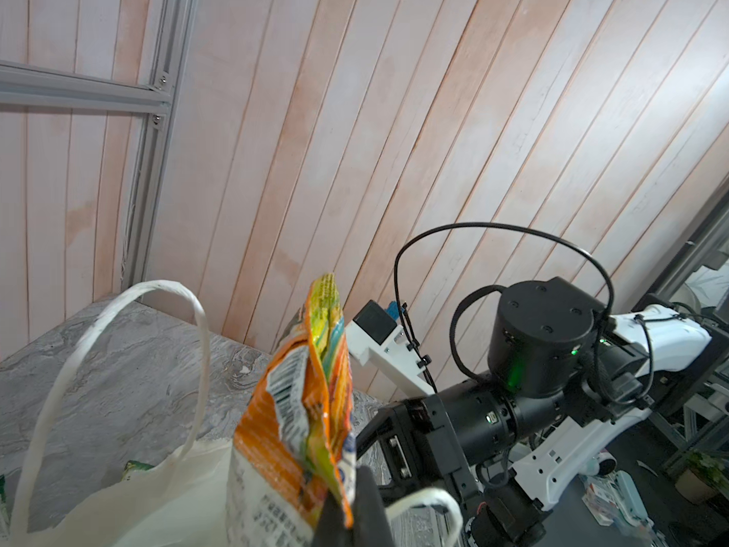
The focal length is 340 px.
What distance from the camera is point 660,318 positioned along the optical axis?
0.41 meters

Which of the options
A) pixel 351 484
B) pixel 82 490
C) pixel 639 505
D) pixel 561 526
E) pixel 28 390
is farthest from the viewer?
pixel 639 505

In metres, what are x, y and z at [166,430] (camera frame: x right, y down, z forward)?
(-0.301, 0.222, 0.498)

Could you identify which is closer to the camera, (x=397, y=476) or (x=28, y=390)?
(x=397, y=476)

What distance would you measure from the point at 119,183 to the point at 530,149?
2.516ft

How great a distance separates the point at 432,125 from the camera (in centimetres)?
66.6

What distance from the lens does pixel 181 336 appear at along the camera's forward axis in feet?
2.20

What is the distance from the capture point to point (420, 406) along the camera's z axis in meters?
0.26

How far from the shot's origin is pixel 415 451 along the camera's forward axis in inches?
10.05

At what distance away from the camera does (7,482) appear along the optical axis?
1.197ft

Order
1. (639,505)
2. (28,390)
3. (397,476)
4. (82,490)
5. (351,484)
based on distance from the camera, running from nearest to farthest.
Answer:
(351,484) < (397,476) < (82,490) < (28,390) < (639,505)

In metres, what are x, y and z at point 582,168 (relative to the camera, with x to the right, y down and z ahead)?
(0.419, -0.188, 0.691)

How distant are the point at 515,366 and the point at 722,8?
757 mm

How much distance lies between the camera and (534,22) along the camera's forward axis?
2.017 feet

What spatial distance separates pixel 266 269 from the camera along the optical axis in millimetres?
753

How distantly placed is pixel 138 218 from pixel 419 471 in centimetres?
69.4

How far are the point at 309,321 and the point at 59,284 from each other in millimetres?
656

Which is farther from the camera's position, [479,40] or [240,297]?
[240,297]

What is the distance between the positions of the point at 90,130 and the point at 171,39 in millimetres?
197

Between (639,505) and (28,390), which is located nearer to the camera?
(28,390)

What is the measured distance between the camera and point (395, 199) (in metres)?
0.71

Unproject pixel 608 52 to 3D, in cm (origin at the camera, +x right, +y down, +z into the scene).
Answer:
(41.7, -35.3, 62.9)

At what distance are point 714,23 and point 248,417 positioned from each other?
909 millimetres
